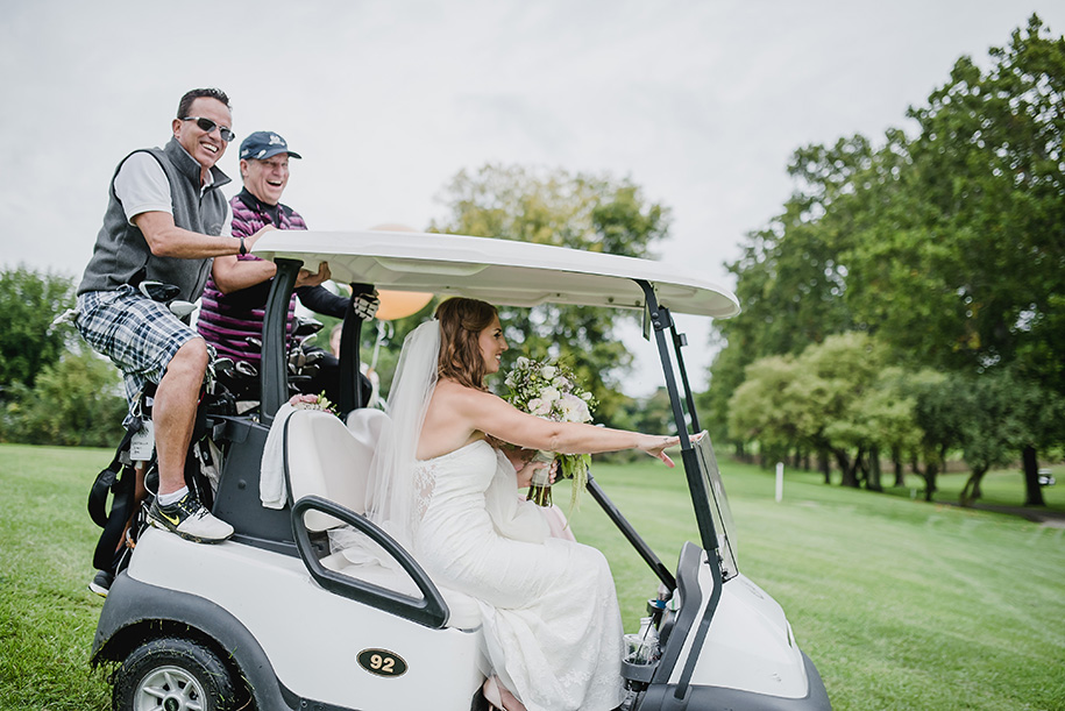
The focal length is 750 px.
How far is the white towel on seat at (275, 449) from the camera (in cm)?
266.6
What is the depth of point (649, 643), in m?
2.859
